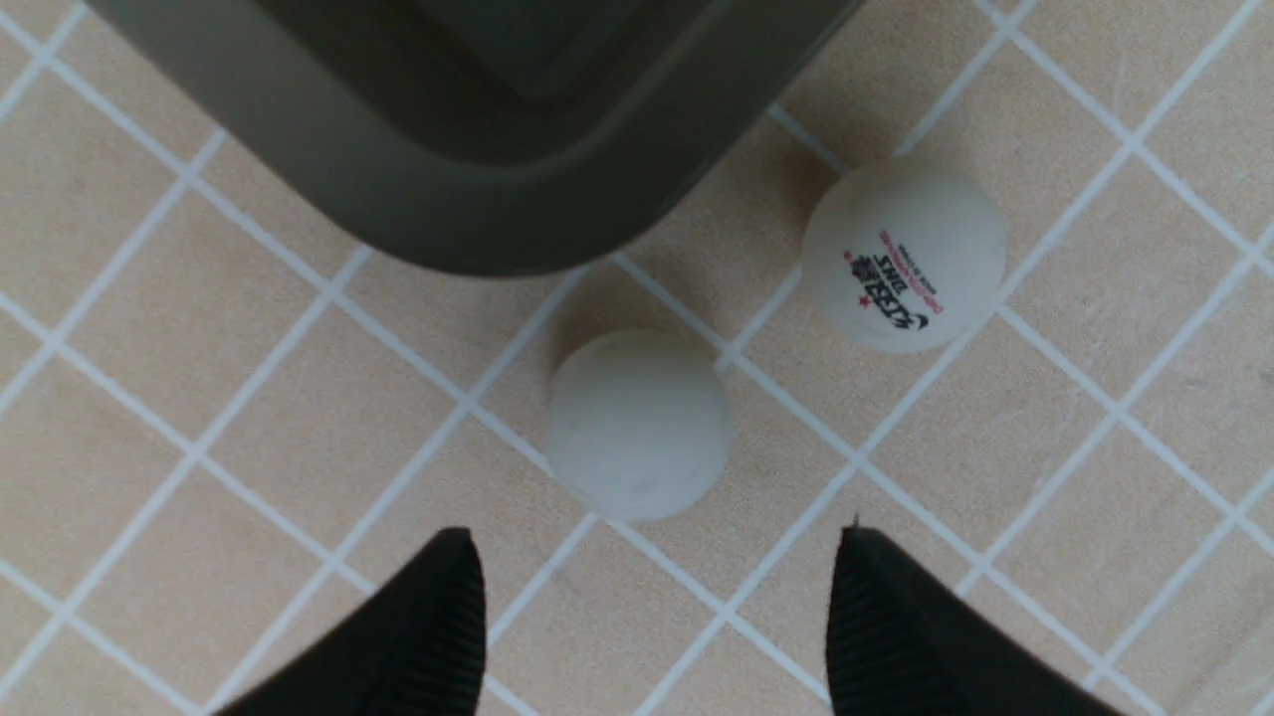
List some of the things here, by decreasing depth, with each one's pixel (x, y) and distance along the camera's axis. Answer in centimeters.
1. white ping pong ball: [639, 427], 17.4 cm
2. white ping pong ball: [903, 255], 17.1 cm
3. dark gray plastic container: [499, 137], 12.3 cm

